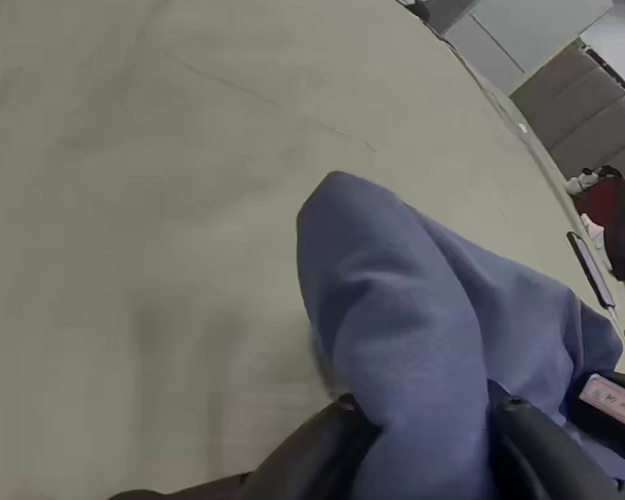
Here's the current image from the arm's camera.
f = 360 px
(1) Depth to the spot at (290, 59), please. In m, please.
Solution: 0.279 m
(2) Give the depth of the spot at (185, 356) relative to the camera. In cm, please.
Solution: 12.0 cm
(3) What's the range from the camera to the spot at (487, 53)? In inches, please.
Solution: 107.0 in
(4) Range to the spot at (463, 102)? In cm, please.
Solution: 58.3 cm
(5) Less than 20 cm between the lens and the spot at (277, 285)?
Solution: yes
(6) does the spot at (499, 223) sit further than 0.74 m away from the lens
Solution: no
